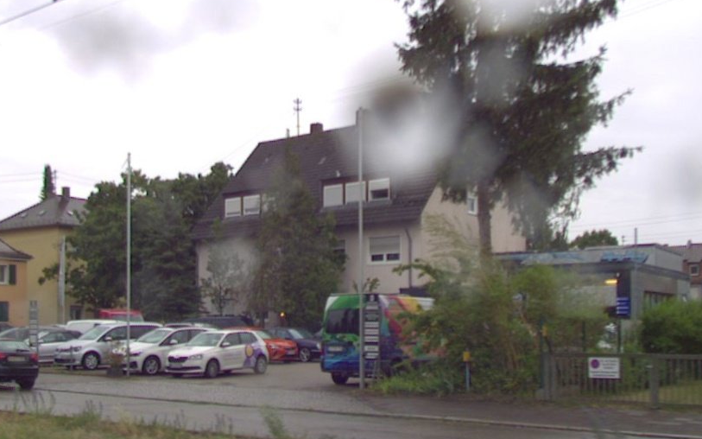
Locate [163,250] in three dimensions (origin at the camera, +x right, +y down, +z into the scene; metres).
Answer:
(-10.31, 1.59, 46.79)

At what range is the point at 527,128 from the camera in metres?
21.0

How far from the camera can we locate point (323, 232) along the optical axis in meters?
44.5

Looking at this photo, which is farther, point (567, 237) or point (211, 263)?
point (567, 237)

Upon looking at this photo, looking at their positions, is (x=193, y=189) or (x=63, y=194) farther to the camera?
(x=63, y=194)

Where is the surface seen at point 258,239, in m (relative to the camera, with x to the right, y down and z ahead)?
(-5.36, 1.11, 49.65)

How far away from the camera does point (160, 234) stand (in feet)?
171

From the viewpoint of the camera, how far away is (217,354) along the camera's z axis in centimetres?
2669

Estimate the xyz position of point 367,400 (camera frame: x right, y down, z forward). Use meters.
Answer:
(0.36, 3.99, 19.39)

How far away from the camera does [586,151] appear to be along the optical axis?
68.6 ft

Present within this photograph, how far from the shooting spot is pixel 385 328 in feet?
75.4

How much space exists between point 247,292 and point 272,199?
16.8ft

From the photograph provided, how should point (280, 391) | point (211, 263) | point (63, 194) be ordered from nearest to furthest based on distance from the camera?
point (280, 391)
point (211, 263)
point (63, 194)

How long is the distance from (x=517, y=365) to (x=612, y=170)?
5.15 metres

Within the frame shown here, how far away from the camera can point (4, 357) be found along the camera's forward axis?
875 inches

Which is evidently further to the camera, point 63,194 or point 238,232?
point 63,194

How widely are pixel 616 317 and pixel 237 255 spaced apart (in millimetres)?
29818

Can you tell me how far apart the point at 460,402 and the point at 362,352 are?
390cm

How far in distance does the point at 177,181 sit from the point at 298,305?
19.5 meters

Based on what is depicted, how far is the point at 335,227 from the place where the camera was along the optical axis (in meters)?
46.0

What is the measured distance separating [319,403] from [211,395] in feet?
10.6

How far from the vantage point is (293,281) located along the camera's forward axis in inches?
1729

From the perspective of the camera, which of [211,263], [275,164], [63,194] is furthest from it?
[63,194]
